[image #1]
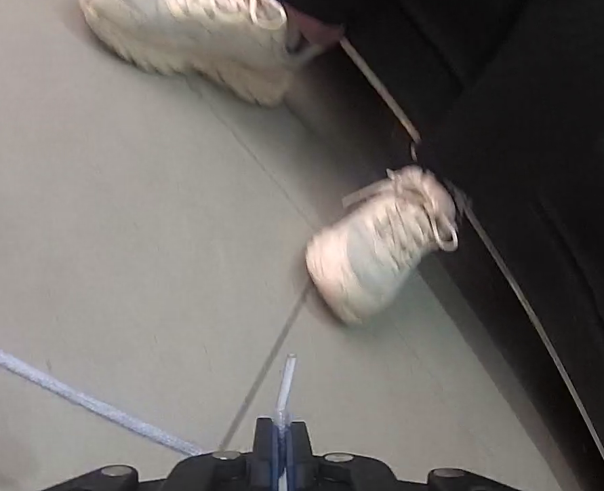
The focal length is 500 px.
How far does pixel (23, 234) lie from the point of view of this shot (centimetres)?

about 26.6 cm

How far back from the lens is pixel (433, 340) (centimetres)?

about 57.8 cm

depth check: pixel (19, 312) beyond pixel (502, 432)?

nope

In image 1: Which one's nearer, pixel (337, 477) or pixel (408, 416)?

pixel (337, 477)

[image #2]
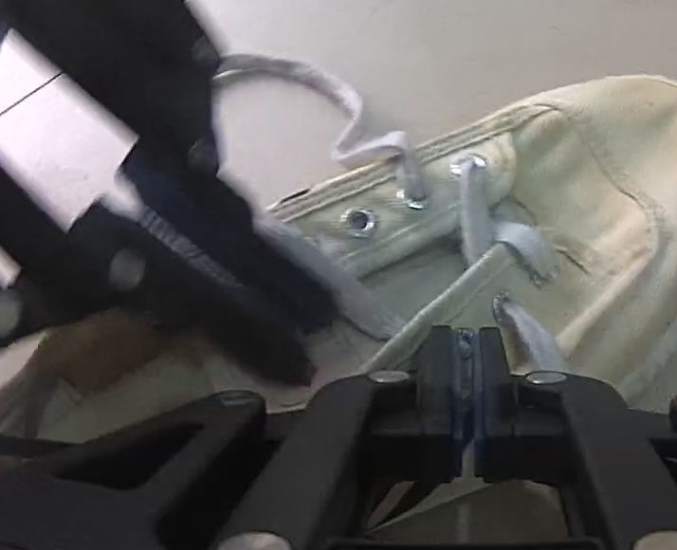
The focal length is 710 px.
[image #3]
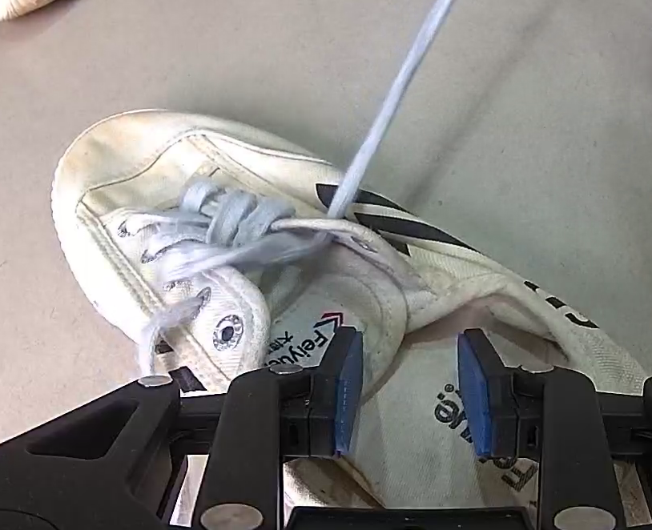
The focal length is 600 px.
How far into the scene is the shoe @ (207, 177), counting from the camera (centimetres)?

about 22.0 cm

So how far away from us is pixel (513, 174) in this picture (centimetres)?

about 23.9 cm

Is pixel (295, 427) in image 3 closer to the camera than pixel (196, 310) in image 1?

yep

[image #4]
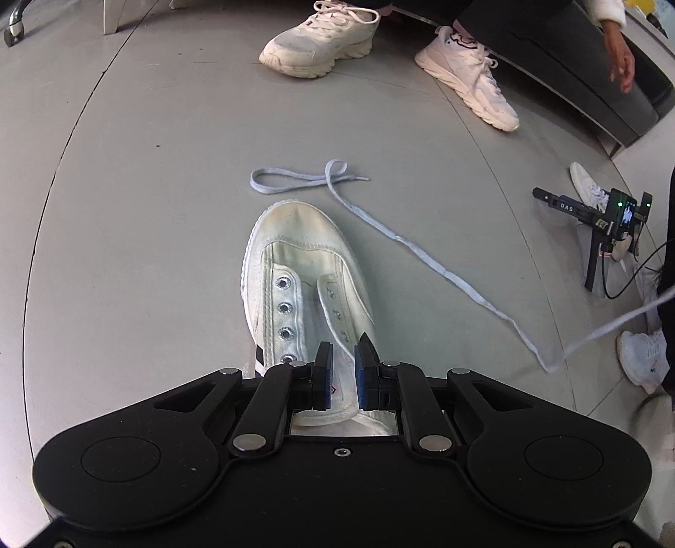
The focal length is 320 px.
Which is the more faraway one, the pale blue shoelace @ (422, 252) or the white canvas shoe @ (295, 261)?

the pale blue shoelace

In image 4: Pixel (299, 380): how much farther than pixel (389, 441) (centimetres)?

about 4.8 cm

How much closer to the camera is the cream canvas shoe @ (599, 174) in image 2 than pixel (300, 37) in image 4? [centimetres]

17.4 cm

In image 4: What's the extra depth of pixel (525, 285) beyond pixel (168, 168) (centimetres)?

about 10.9 cm

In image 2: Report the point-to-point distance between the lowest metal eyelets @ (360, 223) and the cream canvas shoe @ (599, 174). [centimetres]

about 6.4 cm

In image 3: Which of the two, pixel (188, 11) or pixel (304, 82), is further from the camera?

pixel (188, 11)

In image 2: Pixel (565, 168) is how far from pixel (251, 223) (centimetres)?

about 8.2 cm

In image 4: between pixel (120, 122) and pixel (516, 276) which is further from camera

pixel (516, 276)

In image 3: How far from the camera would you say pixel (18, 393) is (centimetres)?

about 22.5 cm

